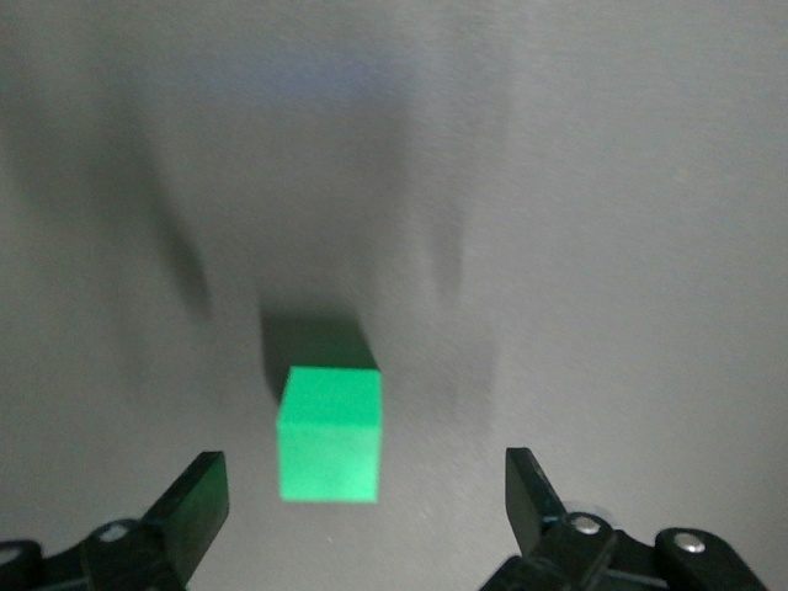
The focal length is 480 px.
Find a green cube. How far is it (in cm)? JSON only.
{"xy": [329, 424], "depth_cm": 16.2}
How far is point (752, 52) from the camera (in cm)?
14.4
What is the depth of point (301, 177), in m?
0.154
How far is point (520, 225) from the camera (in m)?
0.165
